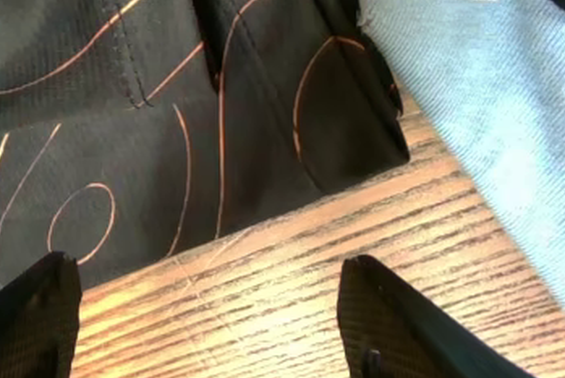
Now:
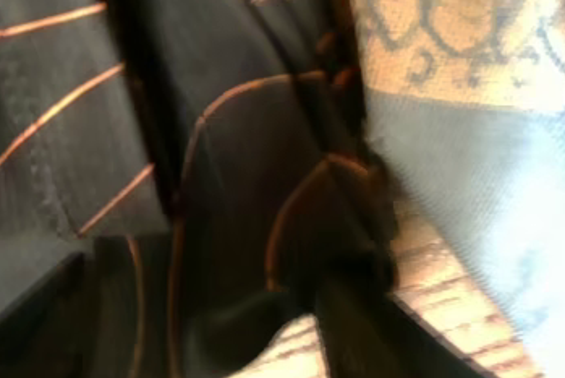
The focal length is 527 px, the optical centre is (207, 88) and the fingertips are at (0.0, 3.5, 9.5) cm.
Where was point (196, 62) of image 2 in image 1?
out of view
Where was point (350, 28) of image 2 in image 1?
out of view
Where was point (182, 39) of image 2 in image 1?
out of view
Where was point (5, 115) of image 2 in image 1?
[95, 8]
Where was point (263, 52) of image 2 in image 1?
out of view
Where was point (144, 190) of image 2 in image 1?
[197, 63]
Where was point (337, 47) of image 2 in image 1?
out of view
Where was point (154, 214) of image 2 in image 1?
[204, 83]
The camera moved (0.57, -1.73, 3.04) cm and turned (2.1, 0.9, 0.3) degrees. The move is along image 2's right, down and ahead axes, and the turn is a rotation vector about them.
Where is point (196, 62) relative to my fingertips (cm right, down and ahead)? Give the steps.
Same point in image 1: out of view, so can't triangulate
Depth by eye ≈ 8.4 cm
Right of the camera = (x - centre x) · depth / focal length = (196 - 207) · 8.4 / 527 = -0.2 cm
Down from the camera = (y - centre y) · depth / focal length = (62 - 88) · 8.4 / 527 = -0.4 cm
From the fingertips = (right, down, depth) - fingertips = (-0.2, -0.4, 8.4) - (0.0, 3.5, 9.5) = (-0.2, -3.9, -1.1) cm
If I closed now, would that point be between the fingertips? no
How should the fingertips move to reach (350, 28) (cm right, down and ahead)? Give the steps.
Same point in image 1: out of view, so can't triangulate
Depth by eye ≈ 8.4 cm
Right of the camera = (x - centre x) · depth / focal length = (350 - 207) · 8.4 / 527 = 2.3 cm
Down from the camera = (y - centre y) · depth / focal length = (28 - 88) · 8.4 / 527 = -1.0 cm
From the fingertips = (right, down, depth) - fingertips = (2.3, -1.0, 8.4) - (0.0, 3.5, 9.5) = (2.3, -4.5, -1.1) cm
If I closed now, would that point be between the fingertips? no
